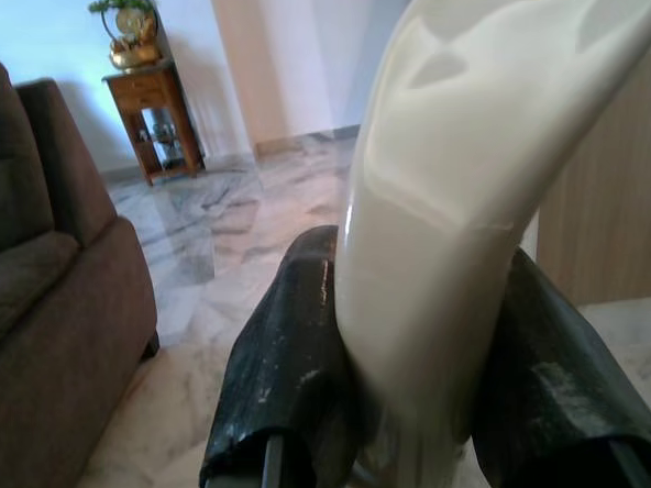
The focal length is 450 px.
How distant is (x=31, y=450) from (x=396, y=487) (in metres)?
1.043

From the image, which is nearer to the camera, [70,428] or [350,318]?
[350,318]

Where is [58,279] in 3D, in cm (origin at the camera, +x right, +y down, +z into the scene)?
(-56.1, 7.5, 93.8)

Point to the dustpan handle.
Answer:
(450, 225)

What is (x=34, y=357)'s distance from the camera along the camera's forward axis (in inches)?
34.38

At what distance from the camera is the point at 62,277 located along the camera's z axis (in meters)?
0.945

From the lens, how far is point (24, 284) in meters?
0.880

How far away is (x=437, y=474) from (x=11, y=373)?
100.8 centimetres

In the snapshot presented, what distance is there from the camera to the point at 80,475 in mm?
970

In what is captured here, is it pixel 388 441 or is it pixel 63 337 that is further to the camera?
pixel 63 337

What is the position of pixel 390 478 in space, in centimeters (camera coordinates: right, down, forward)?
(1.0, 3.7, 7.0)

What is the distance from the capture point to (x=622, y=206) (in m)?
1.079

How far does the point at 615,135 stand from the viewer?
98.8 centimetres

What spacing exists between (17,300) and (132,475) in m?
0.471

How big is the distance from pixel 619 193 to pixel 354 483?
122.7cm

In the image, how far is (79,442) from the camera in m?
0.944

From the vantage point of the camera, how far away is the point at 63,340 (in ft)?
3.025

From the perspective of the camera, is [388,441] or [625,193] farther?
[625,193]
